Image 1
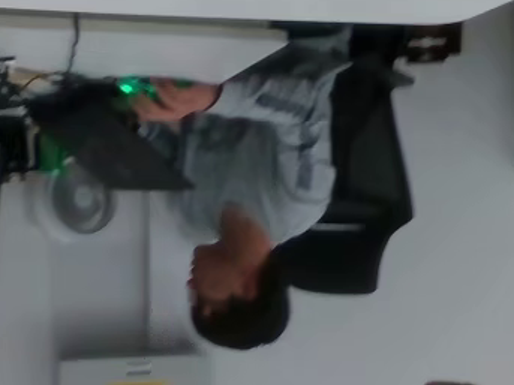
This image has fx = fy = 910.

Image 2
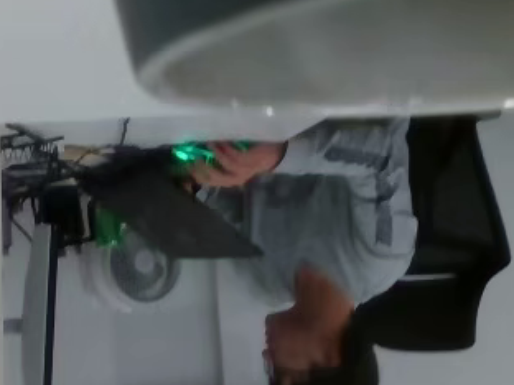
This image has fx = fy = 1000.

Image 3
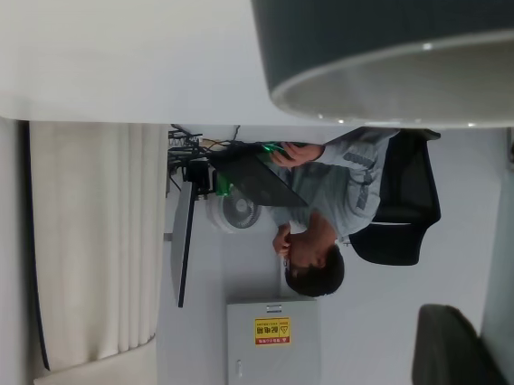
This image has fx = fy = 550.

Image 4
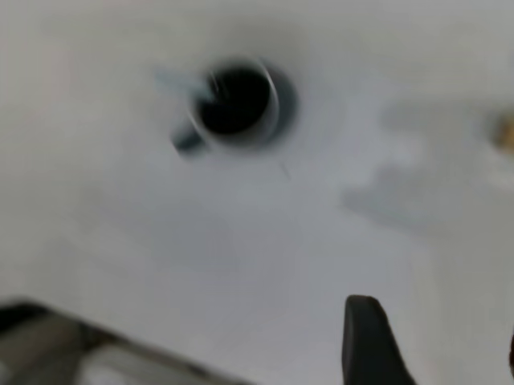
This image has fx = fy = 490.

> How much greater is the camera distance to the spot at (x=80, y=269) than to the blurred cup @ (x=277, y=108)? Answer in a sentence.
Along the depth axis, the spot at (x=80, y=269) lies beyond the blurred cup @ (x=277, y=108) by 0.08 meters.
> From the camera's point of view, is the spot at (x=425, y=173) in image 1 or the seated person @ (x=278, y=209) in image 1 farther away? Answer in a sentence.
Of the seated person @ (x=278, y=209) in image 1 and the spot at (x=425, y=173) in image 1, the camera is farther from the spot at (x=425, y=173) in image 1.
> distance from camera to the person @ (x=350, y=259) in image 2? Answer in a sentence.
Along the camera's viewing axis, the person @ (x=350, y=259) in image 2 is 2.29 meters out.
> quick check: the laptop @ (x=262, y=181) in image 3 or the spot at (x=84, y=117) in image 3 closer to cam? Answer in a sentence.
The laptop @ (x=262, y=181) in image 3 and the spot at (x=84, y=117) in image 3 differ in depth, and the closer of them is the spot at (x=84, y=117) in image 3.
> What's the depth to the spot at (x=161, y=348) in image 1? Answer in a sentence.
The estimated depth of the spot at (x=161, y=348) in image 1 from the camera is 3.63 meters.
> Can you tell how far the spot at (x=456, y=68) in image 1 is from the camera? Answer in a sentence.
The spot at (x=456, y=68) in image 1 has a depth from the camera of 3.76 meters.
